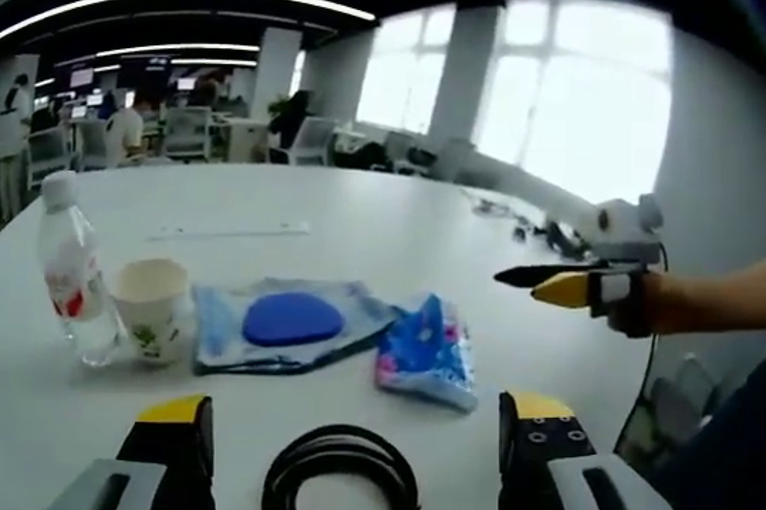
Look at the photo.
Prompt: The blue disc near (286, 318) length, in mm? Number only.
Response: 107

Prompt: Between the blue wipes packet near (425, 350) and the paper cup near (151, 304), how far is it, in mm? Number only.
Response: 260

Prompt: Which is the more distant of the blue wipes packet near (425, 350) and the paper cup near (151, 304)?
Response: blue wipes packet

